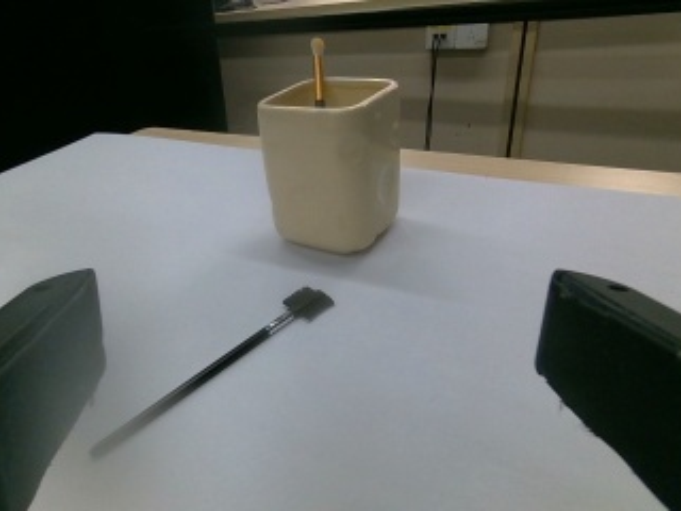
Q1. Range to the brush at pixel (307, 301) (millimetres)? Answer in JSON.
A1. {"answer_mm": 301}

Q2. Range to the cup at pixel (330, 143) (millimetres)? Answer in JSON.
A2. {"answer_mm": 294}

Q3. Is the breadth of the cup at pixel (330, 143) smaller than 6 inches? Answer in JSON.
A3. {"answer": true}

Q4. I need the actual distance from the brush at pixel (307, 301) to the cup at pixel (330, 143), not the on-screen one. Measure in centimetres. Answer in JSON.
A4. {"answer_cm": 10.2}

